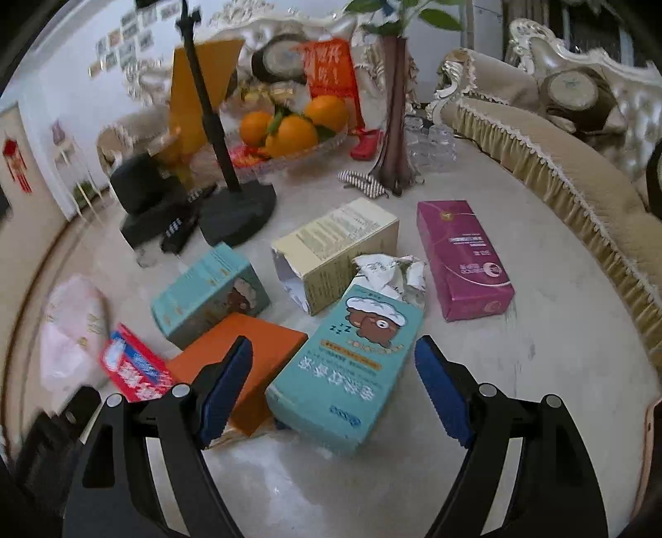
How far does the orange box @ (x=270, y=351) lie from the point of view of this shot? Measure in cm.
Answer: 13.5
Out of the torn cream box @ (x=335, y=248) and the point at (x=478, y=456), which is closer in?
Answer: point at (x=478, y=456)
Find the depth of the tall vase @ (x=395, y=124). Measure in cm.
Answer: 26.0
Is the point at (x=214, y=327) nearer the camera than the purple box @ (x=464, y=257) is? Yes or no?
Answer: yes
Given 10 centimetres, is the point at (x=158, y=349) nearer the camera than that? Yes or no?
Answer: no
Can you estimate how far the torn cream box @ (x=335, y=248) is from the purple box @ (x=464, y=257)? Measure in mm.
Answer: 103
